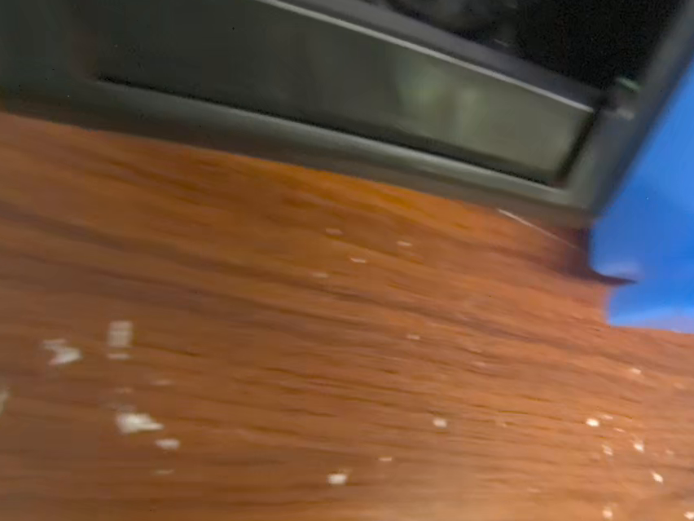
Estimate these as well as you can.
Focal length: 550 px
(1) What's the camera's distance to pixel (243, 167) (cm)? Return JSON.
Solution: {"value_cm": 14.0}
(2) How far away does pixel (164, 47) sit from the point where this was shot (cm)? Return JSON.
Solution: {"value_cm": 10.1}
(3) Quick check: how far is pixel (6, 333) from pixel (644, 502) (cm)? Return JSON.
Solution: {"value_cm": 17.3}
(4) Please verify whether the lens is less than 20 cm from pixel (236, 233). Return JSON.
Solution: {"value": true}
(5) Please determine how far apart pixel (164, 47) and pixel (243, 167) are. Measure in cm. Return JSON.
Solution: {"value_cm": 4.1}
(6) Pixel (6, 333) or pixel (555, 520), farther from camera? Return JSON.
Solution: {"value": "pixel (555, 520)"}
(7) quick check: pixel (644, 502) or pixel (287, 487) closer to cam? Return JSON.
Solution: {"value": "pixel (287, 487)"}
